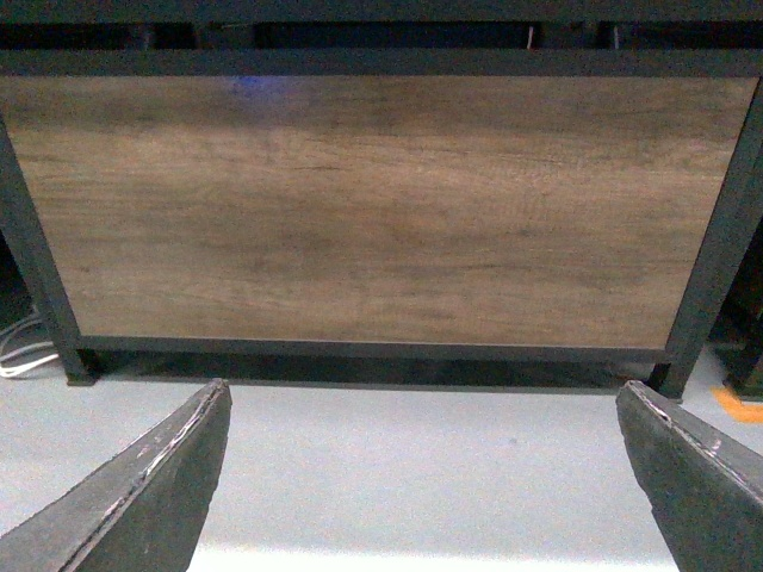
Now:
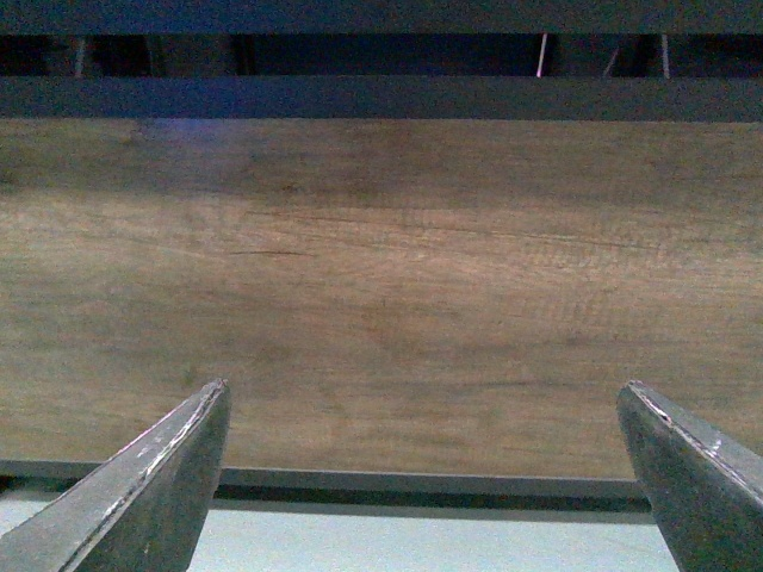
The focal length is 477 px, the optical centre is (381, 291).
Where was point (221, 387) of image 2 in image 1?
on the gripper
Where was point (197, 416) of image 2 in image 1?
on the gripper
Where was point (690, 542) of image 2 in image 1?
on the gripper
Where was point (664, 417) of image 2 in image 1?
on the gripper
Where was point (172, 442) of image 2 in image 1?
on the gripper
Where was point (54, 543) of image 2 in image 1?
on the gripper
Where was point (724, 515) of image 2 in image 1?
on the gripper
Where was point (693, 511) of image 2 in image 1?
on the gripper
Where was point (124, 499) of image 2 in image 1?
on the gripper
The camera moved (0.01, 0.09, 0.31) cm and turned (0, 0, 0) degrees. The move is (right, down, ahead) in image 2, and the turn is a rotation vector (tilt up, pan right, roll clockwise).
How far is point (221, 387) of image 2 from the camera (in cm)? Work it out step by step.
In image 1: it moves with the camera, so can't triangulate
Estimated depth ≈ 9.7 cm
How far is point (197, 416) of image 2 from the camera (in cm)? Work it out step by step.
In image 1: it moves with the camera, so can't triangulate
Estimated depth ≈ 8.4 cm
